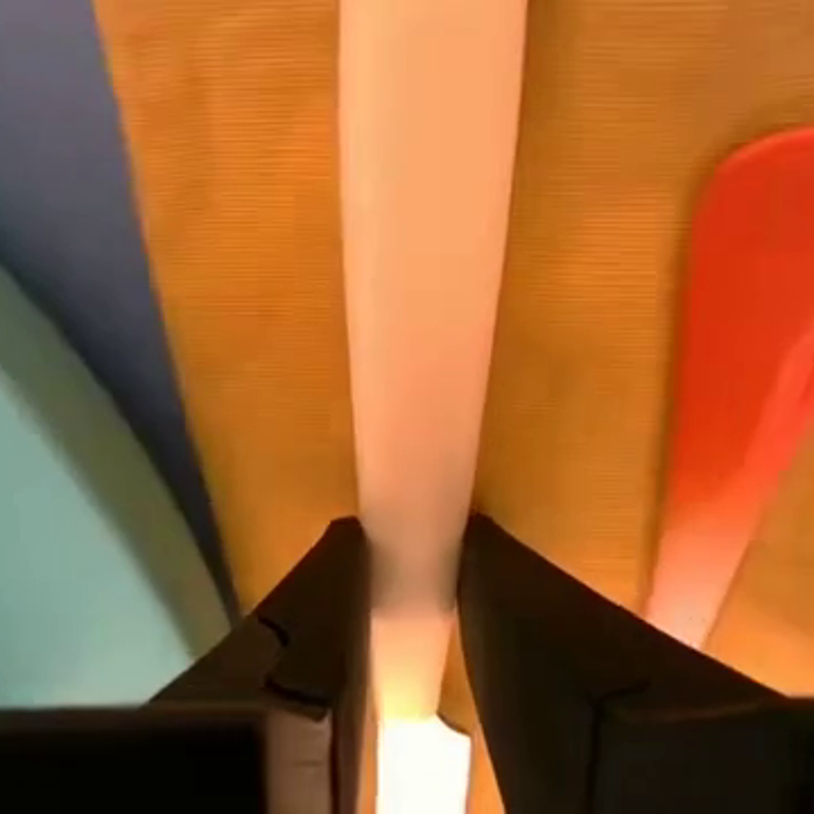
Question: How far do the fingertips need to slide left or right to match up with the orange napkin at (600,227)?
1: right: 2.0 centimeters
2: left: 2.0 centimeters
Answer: 1

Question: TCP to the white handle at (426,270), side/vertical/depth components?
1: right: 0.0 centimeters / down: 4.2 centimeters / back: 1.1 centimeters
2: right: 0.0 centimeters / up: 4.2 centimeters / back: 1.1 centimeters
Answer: 2

